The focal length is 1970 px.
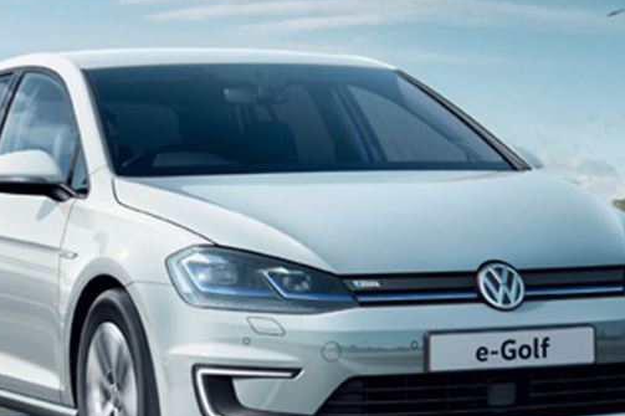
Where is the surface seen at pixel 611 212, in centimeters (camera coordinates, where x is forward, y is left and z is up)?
(664, -101, -2)

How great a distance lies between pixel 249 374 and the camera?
5941mm

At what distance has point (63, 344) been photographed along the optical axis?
6.82m

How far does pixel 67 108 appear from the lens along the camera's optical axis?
24.5 feet

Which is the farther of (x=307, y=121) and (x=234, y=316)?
(x=307, y=121)

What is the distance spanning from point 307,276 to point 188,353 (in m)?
0.44

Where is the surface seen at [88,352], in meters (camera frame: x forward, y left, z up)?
(6.61, 0.75, -0.49)

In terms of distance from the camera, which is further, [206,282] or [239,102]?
[239,102]

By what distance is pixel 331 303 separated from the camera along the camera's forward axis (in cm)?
589

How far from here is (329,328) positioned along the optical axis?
5.84 metres

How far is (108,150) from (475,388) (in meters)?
1.73

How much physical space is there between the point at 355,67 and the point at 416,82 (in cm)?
29

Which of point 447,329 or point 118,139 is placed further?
point 118,139

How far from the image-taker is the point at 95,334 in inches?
259

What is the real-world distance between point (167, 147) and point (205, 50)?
1083mm

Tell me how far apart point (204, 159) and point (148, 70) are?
0.75 metres

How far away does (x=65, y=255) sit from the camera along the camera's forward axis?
6.79 m

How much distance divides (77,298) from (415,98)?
77.5 inches

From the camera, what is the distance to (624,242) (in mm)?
6379

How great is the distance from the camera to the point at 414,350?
5.85 meters

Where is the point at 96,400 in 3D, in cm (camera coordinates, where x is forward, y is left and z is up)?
(660, 73, -65)
